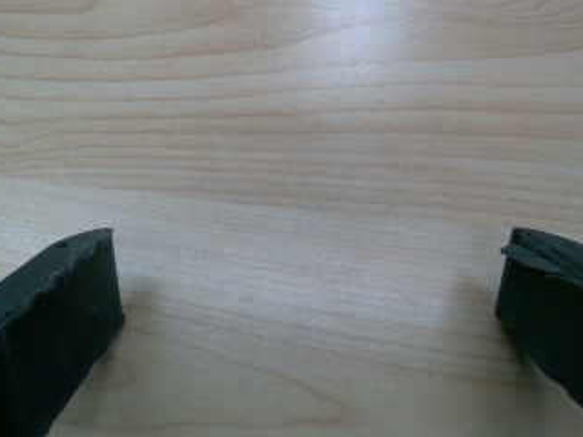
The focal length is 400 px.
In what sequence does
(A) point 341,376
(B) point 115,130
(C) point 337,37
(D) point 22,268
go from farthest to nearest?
(C) point 337,37
(B) point 115,130
(A) point 341,376
(D) point 22,268

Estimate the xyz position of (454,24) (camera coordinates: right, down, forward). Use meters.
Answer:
(0.062, -0.073, 0.152)

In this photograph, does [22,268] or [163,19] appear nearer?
[22,268]

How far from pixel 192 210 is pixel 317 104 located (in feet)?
0.180

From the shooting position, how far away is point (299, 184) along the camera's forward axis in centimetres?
11.8

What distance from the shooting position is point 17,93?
12.9 centimetres

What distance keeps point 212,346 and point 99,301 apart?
3.1 centimetres

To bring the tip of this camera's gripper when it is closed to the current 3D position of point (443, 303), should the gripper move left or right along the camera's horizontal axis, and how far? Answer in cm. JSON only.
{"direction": "right", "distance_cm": 3.5}

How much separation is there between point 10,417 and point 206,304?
49 millimetres

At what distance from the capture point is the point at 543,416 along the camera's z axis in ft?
0.304

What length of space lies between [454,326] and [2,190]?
0.433 ft

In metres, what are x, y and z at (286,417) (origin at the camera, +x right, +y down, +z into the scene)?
(-0.001, 0.045, 0.090)

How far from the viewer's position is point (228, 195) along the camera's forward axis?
115mm

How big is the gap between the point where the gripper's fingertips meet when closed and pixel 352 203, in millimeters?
18

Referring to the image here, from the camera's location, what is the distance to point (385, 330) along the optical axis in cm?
10.0

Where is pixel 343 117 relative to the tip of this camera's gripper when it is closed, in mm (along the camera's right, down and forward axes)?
(13, -39, 17)

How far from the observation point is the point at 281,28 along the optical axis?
147mm

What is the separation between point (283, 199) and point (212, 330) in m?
0.042

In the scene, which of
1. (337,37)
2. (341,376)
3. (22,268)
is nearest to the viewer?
(22,268)

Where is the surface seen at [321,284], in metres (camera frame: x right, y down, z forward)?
(0.008, 0.017, 0.105)

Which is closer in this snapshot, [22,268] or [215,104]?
[22,268]

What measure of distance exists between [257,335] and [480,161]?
85 mm

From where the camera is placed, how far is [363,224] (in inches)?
4.45

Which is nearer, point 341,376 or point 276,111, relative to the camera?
point 341,376

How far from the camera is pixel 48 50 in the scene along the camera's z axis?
138 millimetres

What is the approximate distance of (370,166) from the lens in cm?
12.2

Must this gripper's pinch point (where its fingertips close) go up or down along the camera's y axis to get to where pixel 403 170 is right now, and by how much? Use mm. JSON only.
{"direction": "up", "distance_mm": 21}
